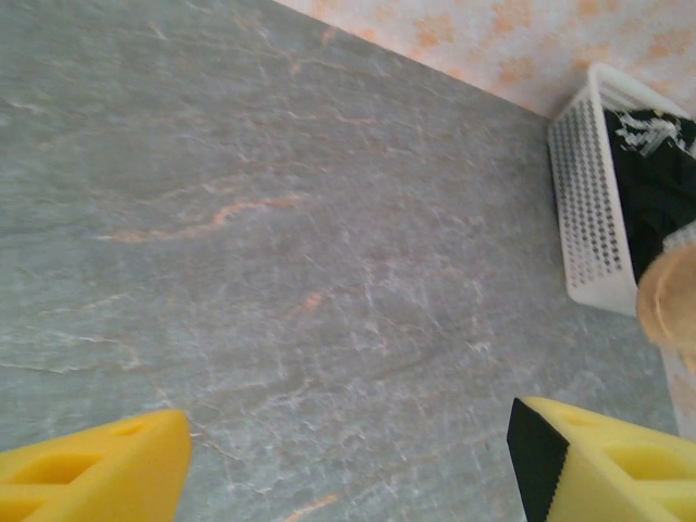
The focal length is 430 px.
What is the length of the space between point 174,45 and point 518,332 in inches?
19.02

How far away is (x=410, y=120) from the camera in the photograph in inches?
20.79

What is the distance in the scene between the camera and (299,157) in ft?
1.440

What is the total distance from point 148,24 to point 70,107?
0.391 feet

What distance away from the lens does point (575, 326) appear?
1.824ft

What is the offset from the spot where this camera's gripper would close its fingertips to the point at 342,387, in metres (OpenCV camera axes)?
(-0.002, 0.079, 0.294)

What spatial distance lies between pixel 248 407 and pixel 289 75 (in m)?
0.343

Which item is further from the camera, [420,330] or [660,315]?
[420,330]

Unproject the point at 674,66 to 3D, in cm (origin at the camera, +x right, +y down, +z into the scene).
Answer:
(46.1, -27.1, 58.9)

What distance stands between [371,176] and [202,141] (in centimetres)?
18.0

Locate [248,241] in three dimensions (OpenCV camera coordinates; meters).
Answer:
(-0.085, -0.018, 0.388)

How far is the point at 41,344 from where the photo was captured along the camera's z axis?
0.297 m

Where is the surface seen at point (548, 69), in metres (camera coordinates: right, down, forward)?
(0.289, -0.271, 0.595)

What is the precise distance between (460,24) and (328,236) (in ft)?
1.089

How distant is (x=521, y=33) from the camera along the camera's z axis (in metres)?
0.541

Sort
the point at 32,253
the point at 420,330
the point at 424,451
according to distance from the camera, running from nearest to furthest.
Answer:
the point at 32,253 → the point at 424,451 → the point at 420,330

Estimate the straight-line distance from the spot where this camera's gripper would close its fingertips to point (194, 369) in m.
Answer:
0.274

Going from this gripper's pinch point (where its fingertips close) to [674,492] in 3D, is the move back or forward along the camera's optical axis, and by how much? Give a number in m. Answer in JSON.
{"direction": "back", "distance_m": 0.036}

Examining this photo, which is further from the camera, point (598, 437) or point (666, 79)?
point (666, 79)

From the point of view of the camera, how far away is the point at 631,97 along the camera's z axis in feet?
2.007

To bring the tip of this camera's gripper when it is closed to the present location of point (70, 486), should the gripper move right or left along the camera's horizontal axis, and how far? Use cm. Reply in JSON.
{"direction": "left", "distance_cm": 4.1}

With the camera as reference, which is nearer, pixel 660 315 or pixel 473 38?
pixel 660 315

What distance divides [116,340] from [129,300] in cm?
3.2

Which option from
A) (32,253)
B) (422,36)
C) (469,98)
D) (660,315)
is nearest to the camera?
(32,253)

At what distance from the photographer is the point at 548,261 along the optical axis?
1.865 ft

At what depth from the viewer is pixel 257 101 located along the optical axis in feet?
1.427

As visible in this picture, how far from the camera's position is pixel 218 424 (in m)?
0.332
